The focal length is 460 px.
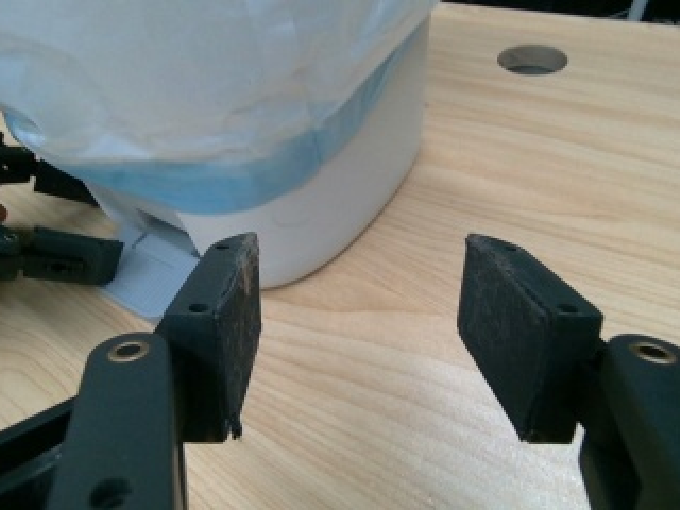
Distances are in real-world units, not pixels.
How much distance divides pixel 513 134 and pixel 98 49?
245 mm

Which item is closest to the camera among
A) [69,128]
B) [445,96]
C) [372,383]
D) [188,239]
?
[69,128]

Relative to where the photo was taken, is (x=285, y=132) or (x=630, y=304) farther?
(x=630, y=304)

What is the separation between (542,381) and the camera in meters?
0.077

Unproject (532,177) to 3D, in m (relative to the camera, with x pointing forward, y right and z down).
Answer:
(0.263, 0.108, -0.044)

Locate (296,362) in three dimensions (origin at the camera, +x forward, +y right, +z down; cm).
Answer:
(20.0, -1.9, 4.7)

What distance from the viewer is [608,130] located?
0.933 feet

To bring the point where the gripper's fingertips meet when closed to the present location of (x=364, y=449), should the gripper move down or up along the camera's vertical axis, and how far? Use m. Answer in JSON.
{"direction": "down", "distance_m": 0.066}

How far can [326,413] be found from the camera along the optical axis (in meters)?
0.184

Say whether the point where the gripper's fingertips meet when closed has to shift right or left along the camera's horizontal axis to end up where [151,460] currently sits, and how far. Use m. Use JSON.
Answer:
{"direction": "left", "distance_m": 0.025}

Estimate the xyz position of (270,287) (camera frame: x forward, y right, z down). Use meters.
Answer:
(0.226, -0.034, 0.016)

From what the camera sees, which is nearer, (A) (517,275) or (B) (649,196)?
(A) (517,275)

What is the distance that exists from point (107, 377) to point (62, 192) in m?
0.261

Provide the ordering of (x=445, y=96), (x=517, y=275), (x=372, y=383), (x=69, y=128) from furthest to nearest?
(x=445, y=96), (x=372, y=383), (x=69, y=128), (x=517, y=275)

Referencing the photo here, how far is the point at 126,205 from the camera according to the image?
23.4 cm

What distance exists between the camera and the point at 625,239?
0.744 ft

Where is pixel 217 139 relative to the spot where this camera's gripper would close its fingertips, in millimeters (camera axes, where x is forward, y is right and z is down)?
(32, -44, -43)

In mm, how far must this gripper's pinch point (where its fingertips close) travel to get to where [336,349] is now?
97

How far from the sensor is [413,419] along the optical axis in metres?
0.179

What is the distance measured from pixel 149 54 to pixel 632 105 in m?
0.300

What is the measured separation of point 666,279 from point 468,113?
158 mm

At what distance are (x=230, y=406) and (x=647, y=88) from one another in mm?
348

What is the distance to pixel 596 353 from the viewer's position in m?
0.074

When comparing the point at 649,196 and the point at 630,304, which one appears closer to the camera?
the point at 630,304

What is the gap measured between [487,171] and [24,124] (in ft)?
0.742

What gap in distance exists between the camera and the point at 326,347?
0.204 metres

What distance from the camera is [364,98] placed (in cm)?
18.1
